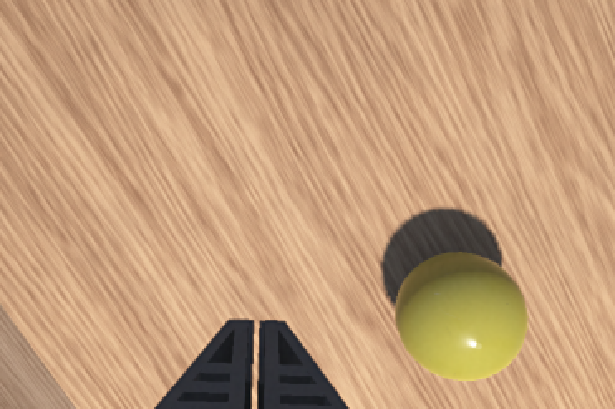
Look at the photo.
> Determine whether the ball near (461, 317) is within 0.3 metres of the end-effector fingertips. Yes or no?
yes
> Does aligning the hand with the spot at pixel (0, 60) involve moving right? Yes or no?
no
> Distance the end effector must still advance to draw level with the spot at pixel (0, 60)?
8.9 inches
